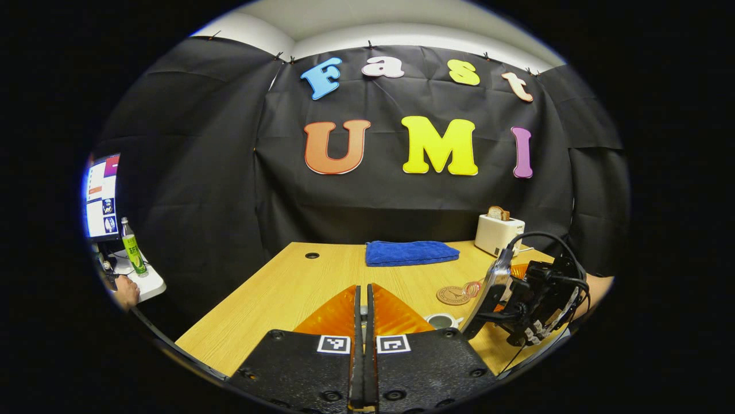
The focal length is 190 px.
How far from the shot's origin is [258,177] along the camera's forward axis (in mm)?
747

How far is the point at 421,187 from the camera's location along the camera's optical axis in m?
0.723

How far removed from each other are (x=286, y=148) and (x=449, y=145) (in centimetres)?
73.2

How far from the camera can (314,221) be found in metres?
0.780

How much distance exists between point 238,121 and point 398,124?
74.0cm

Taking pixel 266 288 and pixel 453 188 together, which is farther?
pixel 453 188

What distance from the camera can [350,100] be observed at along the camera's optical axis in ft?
2.428

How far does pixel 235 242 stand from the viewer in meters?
0.637

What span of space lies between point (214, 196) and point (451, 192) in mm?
976

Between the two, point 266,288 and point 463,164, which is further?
point 463,164

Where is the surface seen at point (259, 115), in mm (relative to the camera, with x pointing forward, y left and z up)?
(708, 547, 550)

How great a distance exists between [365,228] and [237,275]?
63.9 cm

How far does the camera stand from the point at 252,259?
2.346ft

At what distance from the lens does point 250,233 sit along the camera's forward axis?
71.5 centimetres

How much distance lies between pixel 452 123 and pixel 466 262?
658 mm

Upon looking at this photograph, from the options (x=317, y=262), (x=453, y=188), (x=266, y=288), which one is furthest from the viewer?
(x=453, y=188)

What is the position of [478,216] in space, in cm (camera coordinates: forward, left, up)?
(71.0, -50.3, -3.2)

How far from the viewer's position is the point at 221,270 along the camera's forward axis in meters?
0.553

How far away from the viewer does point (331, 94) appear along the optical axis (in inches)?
29.35

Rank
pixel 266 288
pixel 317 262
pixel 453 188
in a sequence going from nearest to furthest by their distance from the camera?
pixel 266 288, pixel 317 262, pixel 453 188

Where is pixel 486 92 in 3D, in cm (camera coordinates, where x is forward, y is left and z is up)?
(60.8, -63.8, 70.6)

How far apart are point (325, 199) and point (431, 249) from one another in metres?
0.479
